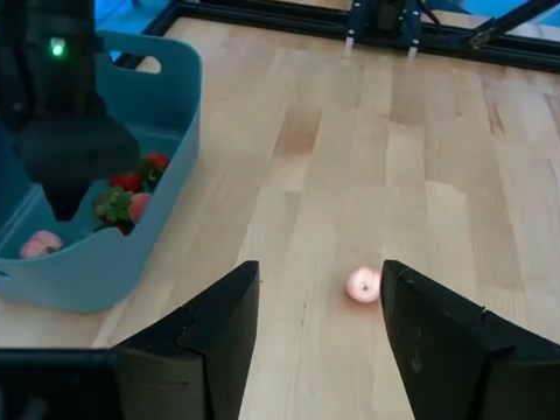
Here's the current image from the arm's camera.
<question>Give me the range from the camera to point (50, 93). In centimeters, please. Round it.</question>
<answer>approximately 25 cm</answer>
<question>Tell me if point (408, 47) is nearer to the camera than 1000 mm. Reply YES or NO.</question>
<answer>YES</answer>
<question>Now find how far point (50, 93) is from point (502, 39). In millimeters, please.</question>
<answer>approximately 686 mm</answer>
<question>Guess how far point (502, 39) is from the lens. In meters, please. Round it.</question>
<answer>approximately 0.63 m</answer>
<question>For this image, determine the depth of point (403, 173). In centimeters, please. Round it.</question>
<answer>approximately 46 cm</answer>
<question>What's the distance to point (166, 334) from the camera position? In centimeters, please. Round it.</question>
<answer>approximately 6 cm</answer>
